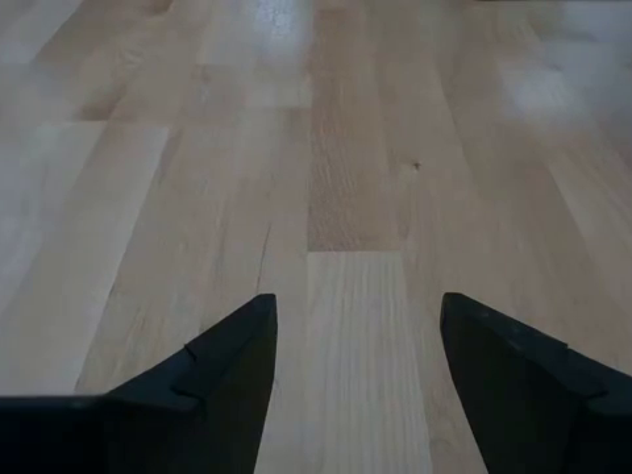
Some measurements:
### distance camera the spot at column 287, row 136
Tell me briefly.
Roughly 10.4 in from the viewpoint.

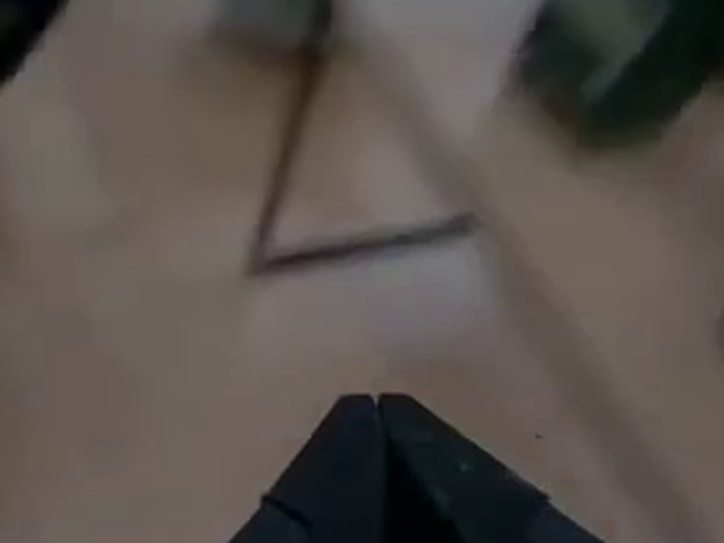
### distance camera the spot at column 322, row 457
Tell me briefly.
Roughly 3.3 in from the viewpoint.

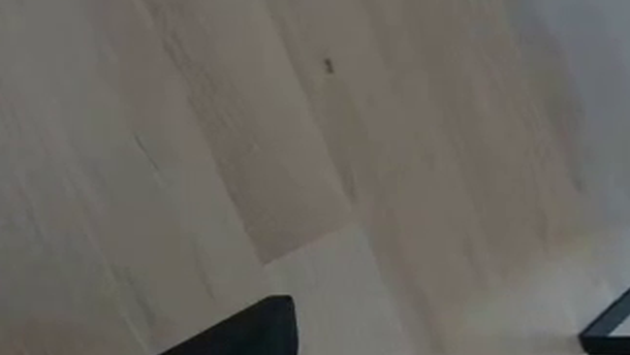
### distance camera the spot at column 504, row 117
Tell me briefly.
Roughly 11.8 in from the viewpoint.

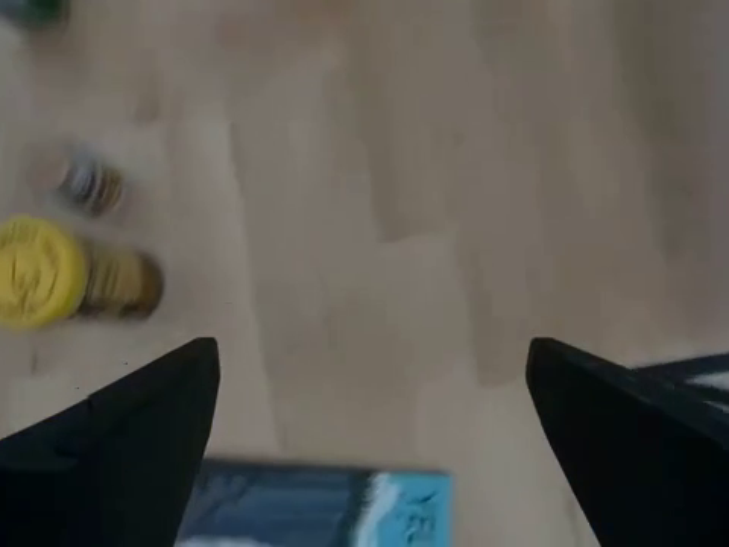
### distance camera the spot at column 465, row 480
Tell me briefly.
Roughly 12.0 in from the viewpoint.

